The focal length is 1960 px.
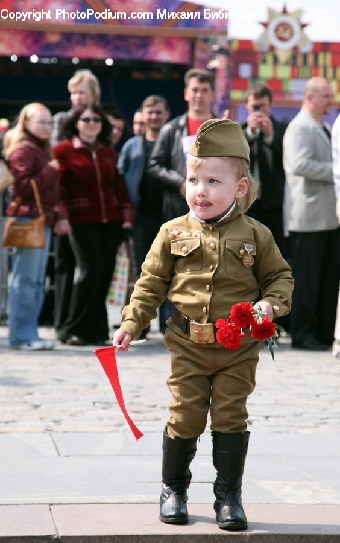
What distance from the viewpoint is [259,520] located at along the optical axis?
7.14m

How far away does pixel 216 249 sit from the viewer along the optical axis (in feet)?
23.5

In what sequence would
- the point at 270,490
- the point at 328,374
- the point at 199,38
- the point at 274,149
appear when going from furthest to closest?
the point at 199,38, the point at 274,149, the point at 328,374, the point at 270,490

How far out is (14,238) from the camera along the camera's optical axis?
16.0 m

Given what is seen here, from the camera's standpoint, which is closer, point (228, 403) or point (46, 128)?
point (228, 403)

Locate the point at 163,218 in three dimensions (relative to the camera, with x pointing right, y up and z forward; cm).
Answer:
(-6, 48, 1773)

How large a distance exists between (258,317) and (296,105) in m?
31.2

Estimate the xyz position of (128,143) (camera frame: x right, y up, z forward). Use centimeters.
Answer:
(-39, 121, 1855)

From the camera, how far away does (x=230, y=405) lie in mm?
7047

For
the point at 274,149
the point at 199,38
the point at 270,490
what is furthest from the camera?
the point at 199,38

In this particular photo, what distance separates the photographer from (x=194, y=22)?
1204 inches

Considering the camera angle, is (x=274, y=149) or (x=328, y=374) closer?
(x=328, y=374)

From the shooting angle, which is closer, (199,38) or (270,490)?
(270,490)

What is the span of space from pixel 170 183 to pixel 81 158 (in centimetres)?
84

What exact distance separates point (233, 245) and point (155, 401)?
4905 millimetres

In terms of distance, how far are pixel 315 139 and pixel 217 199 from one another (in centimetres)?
993

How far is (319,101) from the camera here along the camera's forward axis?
17.2 meters

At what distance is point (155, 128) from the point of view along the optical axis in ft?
61.5

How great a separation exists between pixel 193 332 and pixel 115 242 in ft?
32.9

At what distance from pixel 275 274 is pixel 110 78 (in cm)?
2959

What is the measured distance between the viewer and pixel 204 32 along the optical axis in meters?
30.7

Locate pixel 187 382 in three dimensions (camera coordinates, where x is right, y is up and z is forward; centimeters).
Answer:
(6, -40, 712)

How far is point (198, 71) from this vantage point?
16766 mm
